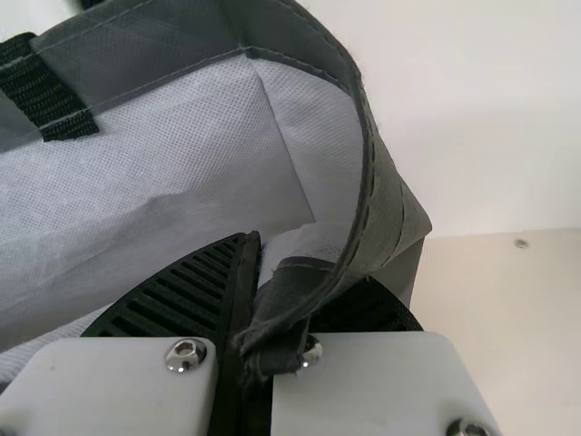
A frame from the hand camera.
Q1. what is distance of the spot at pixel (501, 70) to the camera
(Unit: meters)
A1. I'd say 0.317 m.

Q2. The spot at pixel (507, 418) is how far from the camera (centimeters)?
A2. About 37.2 cm.

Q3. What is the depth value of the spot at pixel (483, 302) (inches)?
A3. Looks like 17.8 in.

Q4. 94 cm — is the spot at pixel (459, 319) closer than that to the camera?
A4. yep

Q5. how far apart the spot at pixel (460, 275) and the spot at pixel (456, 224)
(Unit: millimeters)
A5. Roughly 70 mm in a straight line.

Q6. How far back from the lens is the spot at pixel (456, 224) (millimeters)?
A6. Looks like 496 mm.

